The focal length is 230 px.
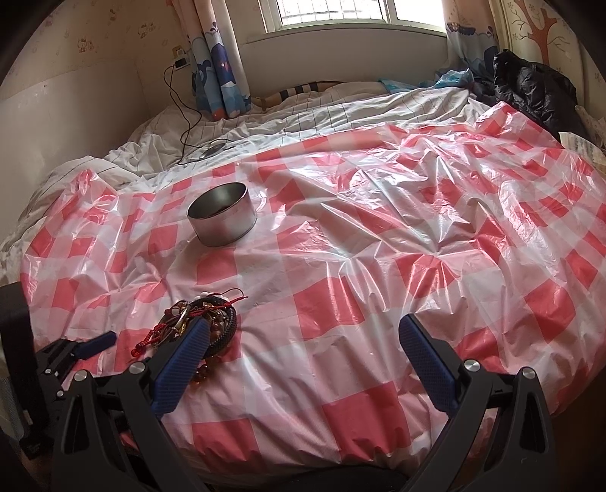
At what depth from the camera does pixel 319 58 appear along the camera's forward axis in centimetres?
86.8

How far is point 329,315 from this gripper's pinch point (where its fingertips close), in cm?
6.8

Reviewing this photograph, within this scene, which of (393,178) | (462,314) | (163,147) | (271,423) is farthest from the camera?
(163,147)

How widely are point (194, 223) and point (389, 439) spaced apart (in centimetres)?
33.2

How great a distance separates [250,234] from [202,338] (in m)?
0.23

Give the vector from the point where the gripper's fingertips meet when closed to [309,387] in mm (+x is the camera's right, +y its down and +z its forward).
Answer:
(2, 62, 22)

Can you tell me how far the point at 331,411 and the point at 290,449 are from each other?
43 millimetres

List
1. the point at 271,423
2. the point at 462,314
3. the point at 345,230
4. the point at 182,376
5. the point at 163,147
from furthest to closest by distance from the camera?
the point at 163,147, the point at 345,230, the point at 462,314, the point at 271,423, the point at 182,376

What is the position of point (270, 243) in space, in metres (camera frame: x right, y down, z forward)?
(-0.042, -0.012, 0.288)

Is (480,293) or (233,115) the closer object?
(480,293)

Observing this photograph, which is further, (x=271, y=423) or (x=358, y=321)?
(x=358, y=321)

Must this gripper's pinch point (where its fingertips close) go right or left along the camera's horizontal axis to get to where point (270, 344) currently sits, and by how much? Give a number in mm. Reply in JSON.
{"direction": "left", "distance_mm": 30}

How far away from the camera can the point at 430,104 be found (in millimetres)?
635

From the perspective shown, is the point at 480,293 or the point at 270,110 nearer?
the point at 480,293

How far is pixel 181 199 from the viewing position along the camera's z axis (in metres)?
0.43

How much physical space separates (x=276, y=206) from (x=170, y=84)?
109.8cm

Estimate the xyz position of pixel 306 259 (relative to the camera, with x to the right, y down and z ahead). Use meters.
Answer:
(0.003, 0.006, 0.250)

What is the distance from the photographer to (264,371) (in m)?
0.17

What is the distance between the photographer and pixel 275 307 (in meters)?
0.22

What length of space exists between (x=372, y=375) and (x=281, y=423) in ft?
0.25

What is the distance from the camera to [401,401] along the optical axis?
13.0 cm

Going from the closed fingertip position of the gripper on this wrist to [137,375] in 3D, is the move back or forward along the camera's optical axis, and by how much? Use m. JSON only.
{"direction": "back", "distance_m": 0.072}

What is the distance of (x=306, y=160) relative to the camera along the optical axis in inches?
17.70

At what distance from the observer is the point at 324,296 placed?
0.21 m

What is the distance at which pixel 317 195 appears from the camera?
1.087ft

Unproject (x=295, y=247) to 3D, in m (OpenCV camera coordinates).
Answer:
(-0.010, -0.008, 0.276)

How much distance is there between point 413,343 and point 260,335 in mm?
140
